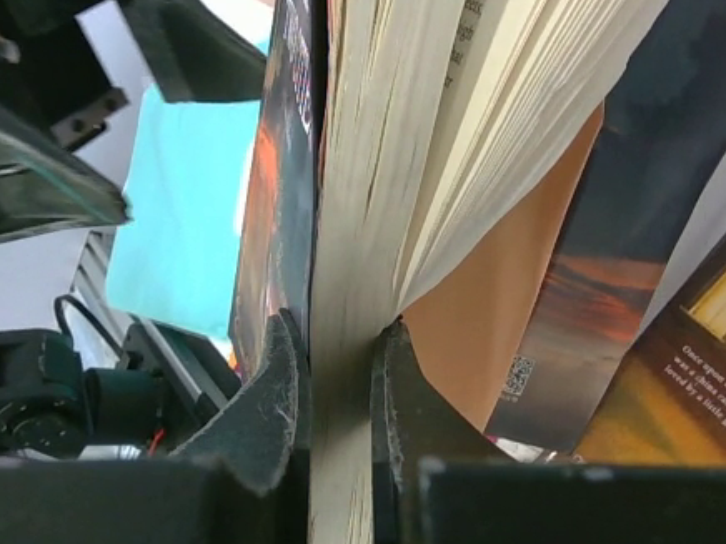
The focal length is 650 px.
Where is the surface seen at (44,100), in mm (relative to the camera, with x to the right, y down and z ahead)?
(-135, -73, 270)

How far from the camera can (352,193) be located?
4.22 inches

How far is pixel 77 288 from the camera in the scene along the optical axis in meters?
0.791

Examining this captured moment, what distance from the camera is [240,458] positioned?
0.253ft

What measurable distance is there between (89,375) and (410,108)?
496 millimetres

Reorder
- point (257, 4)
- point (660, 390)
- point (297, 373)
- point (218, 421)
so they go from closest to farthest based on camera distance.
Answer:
1. point (218, 421)
2. point (297, 373)
3. point (660, 390)
4. point (257, 4)

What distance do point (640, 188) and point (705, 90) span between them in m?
0.045

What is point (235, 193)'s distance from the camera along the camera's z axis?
0.537m

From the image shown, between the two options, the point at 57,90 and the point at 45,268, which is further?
the point at 45,268

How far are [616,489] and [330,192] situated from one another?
0.079 metres

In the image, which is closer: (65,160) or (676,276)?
(65,160)

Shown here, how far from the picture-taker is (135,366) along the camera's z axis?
1.980ft

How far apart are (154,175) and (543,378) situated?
1.690ft

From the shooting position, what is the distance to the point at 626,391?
25.5cm

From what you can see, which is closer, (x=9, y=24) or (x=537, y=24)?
(x=537, y=24)

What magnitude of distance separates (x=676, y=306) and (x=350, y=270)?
0.592ft

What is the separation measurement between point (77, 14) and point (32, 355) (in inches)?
11.78

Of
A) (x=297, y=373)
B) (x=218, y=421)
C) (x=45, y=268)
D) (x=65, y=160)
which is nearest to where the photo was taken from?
(x=218, y=421)

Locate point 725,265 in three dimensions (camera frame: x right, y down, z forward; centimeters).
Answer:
(13.2, -0.3, 23.7)

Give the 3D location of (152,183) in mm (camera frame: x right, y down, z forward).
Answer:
(-219, -92, 669)

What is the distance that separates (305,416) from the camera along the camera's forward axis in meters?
0.093

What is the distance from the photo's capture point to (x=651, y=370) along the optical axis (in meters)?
0.249

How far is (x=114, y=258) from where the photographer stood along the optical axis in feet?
2.342
